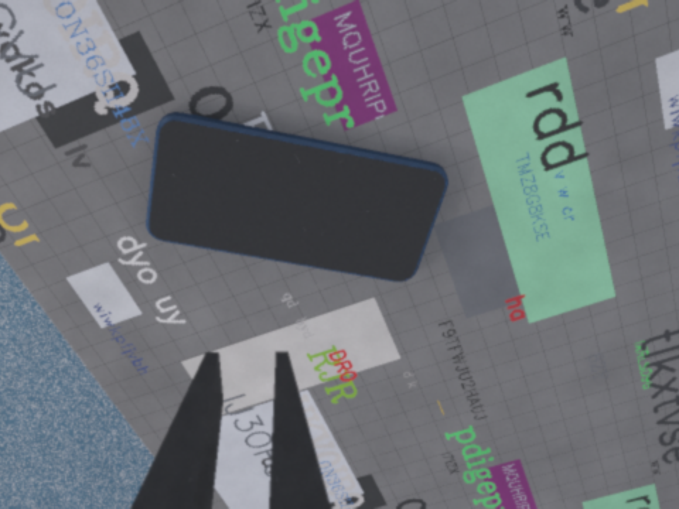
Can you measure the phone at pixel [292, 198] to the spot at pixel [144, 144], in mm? Approximately 80 mm
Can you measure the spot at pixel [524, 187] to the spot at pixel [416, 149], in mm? Approximately 63 mm
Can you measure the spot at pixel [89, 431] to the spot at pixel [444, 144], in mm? Approximately 1587 mm
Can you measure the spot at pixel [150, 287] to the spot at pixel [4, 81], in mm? Approximately 134 mm
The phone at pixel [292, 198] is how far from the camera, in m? Approximately 0.364 m
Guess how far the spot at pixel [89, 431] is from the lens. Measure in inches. Approximately 67.3 in
